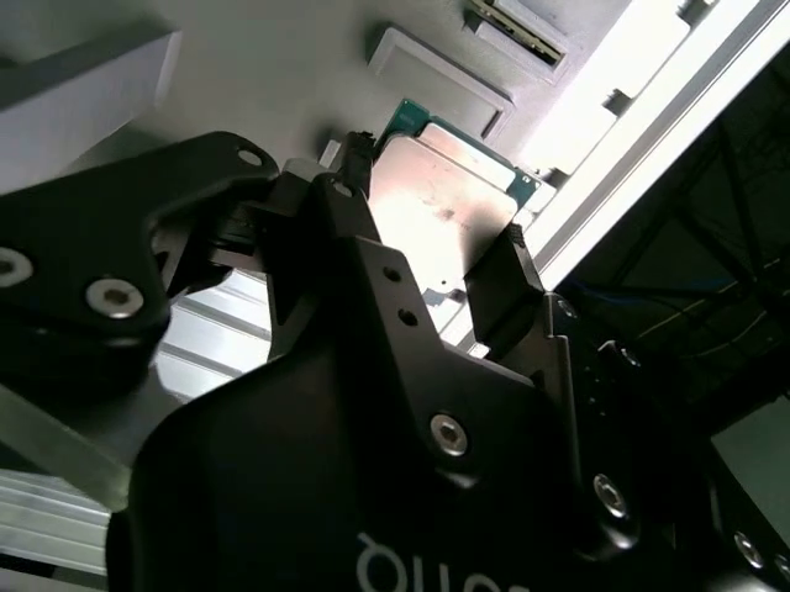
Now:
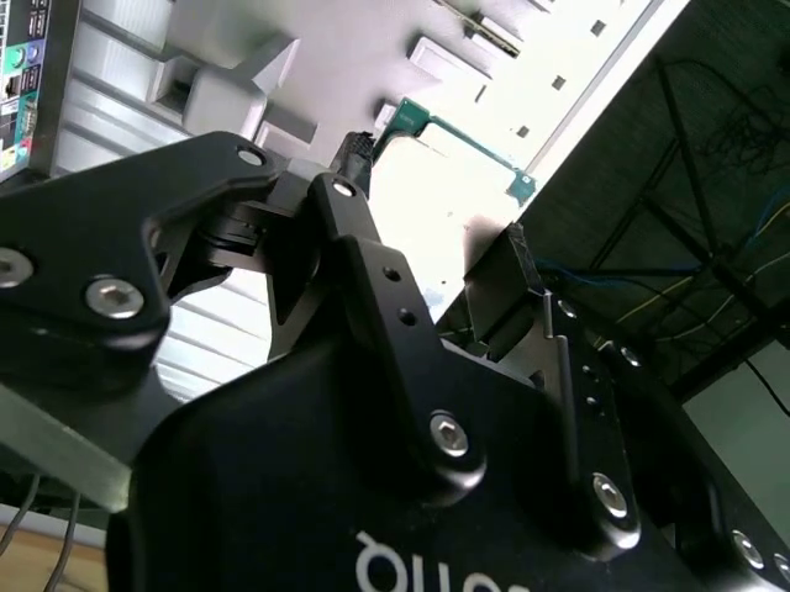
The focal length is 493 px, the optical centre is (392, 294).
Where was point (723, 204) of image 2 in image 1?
[763, 213]
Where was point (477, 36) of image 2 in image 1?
[486, 26]
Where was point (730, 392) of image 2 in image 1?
[765, 428]
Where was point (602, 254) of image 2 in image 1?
[623, 267]
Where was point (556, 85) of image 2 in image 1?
[614, 108]
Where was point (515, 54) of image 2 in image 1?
[554, 60]
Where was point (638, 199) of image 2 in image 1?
[667, 207]
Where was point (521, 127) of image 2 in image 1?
[554, 172]
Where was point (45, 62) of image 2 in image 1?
out of view
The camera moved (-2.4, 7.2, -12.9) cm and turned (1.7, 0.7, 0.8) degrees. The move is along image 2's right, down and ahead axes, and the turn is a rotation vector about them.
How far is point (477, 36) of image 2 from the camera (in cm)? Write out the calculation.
Match in image 1: (486, 26)
Lens distortion: small
With the camera's turn undone = (486, 26) rotated by (-1.7, -0.7, -0.8) degrees = (475, 44)
Disparity in y = 44 - 36 = 8 px, too small to triangulate
Depth by eye ≈ 29.3 cm
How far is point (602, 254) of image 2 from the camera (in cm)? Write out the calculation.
Match in image 1: (623, 267)
Lens distortion: small
With the camera's turn undone = (623, 267) rotated by (-1.7, -0.7, -0.8) degrees = (615, 279)
Disparity in y = 279 - 254 = 25 px
Pixels from centre = 279 - 294 = -15 px
Depth = (focal length * move down - pixels from centre * move ahead) / disparity = (493 * 7.2 - (-15) * (-12.9)) / 25 = (3549.6 - 193.5) / 25 = 3356.1 / 25 = 134.2 cm
